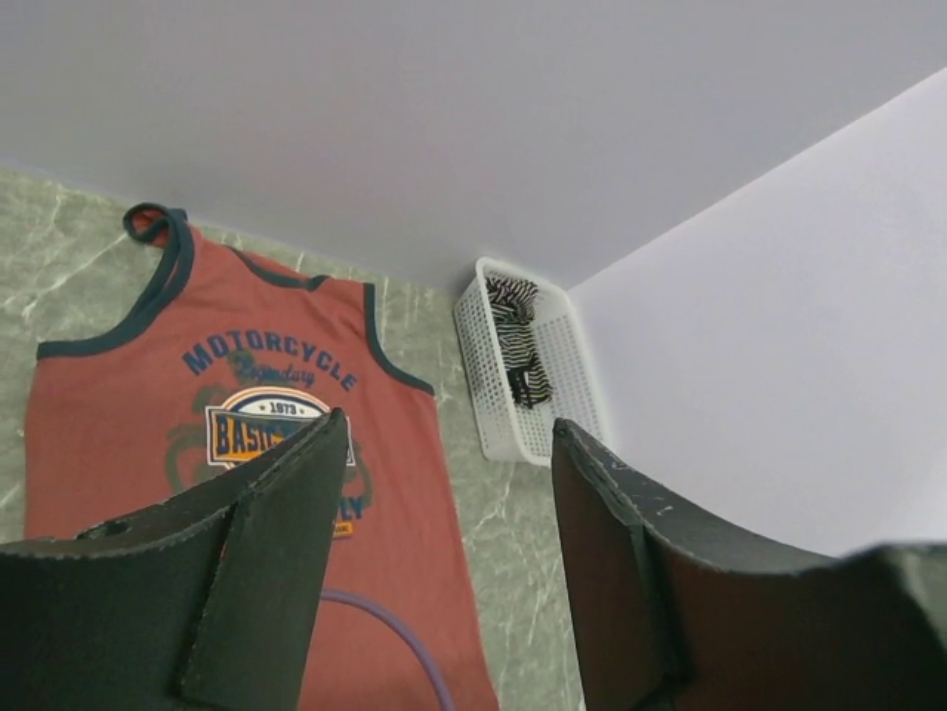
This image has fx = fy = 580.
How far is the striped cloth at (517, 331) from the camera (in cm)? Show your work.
Physical size ≈ 22.8 cm
Edge pixels: (511, 279), (528, 408)
Size in pixels = sqrt((528 - 511)^2 + (408 - 279)^2) = 130 px
Distance from the camera = focal length * physical size / size in pixels = 580 * 22.8 / 130 = 101.7 cm
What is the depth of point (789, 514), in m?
0.811
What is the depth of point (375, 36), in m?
0.530
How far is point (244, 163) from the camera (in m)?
0.640
